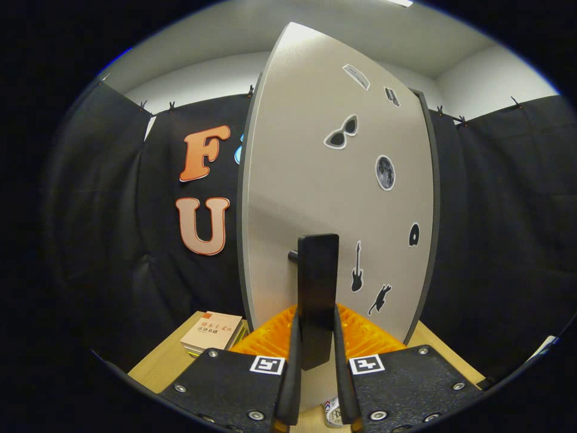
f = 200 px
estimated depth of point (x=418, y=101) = 11.4 in
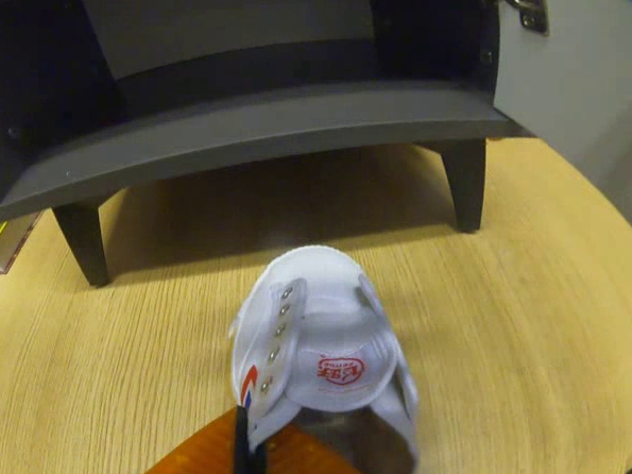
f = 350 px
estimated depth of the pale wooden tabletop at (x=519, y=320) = 8.2 in
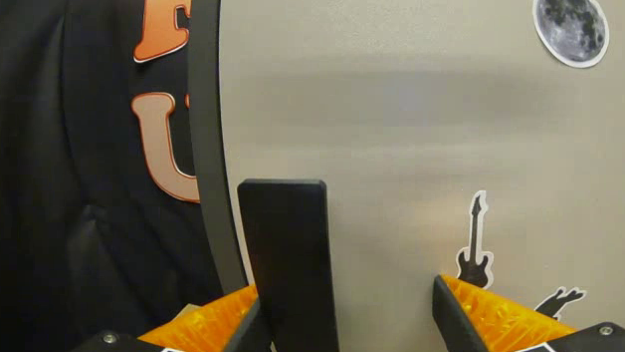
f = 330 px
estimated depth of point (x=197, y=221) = 32.7 in
